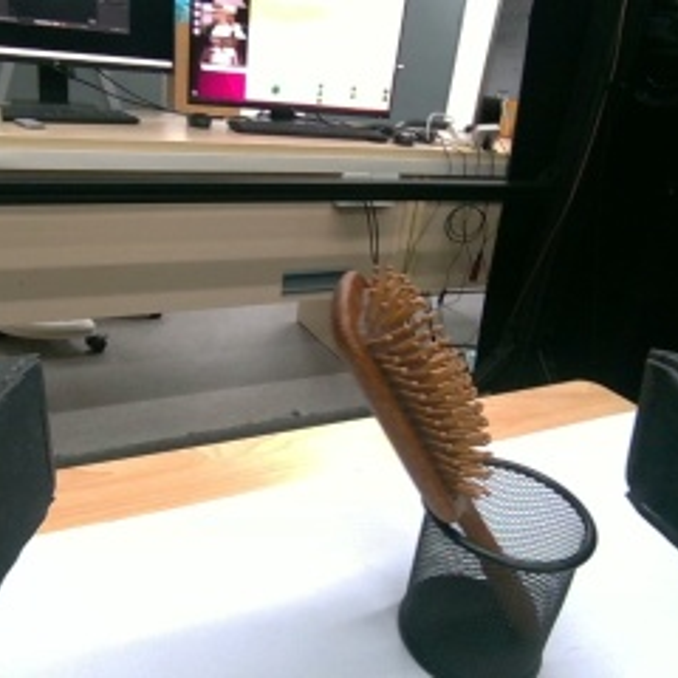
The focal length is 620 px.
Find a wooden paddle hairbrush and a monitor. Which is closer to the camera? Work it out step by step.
Wooden paddle hairbrush: at (408, 368), depth: about 27.4 cm
Monitor: at (289, 57), depth: about 168.0 cm
Comparison: 27.4 < 168.0
Answer: wooden paddle hairbrush
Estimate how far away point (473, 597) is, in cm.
31.1
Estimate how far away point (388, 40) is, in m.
1.729
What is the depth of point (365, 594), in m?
0.390
